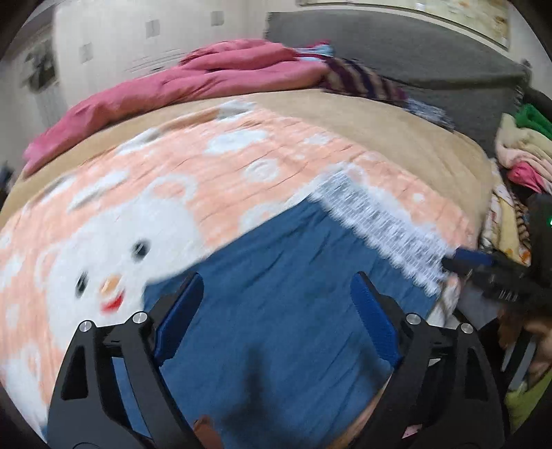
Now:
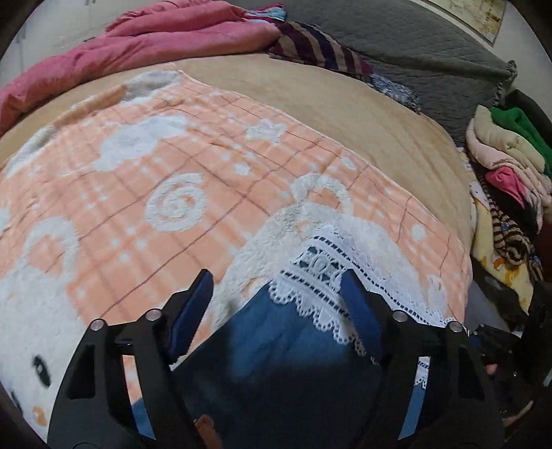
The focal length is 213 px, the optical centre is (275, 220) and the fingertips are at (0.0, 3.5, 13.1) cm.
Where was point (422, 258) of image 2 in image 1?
[419, 212]
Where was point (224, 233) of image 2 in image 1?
[290, 183]
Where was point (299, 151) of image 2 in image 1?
[337, 150]
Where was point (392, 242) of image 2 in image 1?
[393, 198]
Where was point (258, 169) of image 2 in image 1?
[310, 157]
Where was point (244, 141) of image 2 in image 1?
[302, 145]
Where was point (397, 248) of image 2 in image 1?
[397, 201]
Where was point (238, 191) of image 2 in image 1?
[298, 166]
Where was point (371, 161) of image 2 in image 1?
[390, 158]
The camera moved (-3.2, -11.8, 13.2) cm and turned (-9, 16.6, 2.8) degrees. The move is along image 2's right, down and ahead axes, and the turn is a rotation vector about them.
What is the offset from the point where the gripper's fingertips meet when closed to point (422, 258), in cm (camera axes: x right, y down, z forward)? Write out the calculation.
Match in image 1: (419, 212)
Lens distortion: too large to triangulate
Depth by eye ≈ 20.0 cm
Right of the camera ≈ 16.9 cm
Down from the camera ≈ 4.5 cm
From the fingertips = (right, down, depth) − fingertips = (16.9, 4.5, 20.0) − (0.0, 3.5, 13.1) = (16.9, 1.0, 6.9) cm
Between the fingers? no
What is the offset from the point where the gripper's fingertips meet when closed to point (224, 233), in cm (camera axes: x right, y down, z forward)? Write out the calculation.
Match in image 1: (290, 183)
Lens distortion: small
With the camera's turn undone = (290, 183) rotated by (9, -16.6, -2.8) degrees = (224, 147)
Disparity in y = 147 − 233 = -86 px
Pixels from centre = 147 − 220 = -73 px
Depth = (focal length × move down − pixels from centre × move ahead) ÷ disparity = (213 × (-11.8) − (-73) × 13.2) ÷ (-86) = (-2513.4 − (-963.6)) ÷ (-86) = -1549.8 ÷ (-86) = 18.0 cm
Right of the camera = (x − centre x) × depth ÷ focal length = (224 − 275) × 18.0 ÷ 213 = -4.3 cm
Down from the camera = (y − centre y) × depth ÷ focal length = (233 − 220) × 18.0 ÷ 213 = 1.1 cm
From the fingertips = (right, down, depth) − fingertips = (-4.3, 1.1, 18.0) − (0.0, 3.5, 13.1) = (-4.3, -2.4, 4.9) cm
Between the fingers? no
